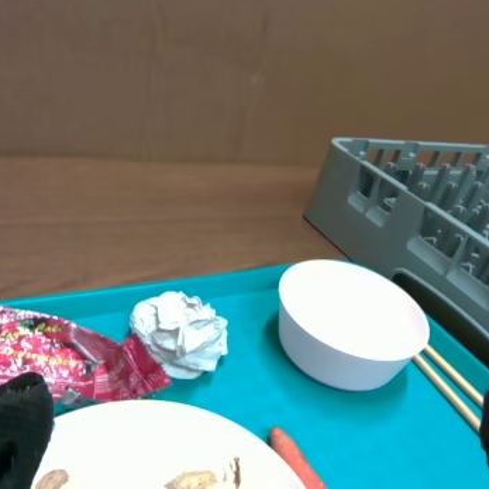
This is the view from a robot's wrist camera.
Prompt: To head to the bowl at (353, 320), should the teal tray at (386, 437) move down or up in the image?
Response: Up.

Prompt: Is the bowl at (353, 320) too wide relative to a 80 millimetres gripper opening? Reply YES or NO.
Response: YES.

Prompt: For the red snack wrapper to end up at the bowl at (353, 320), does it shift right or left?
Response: Right.

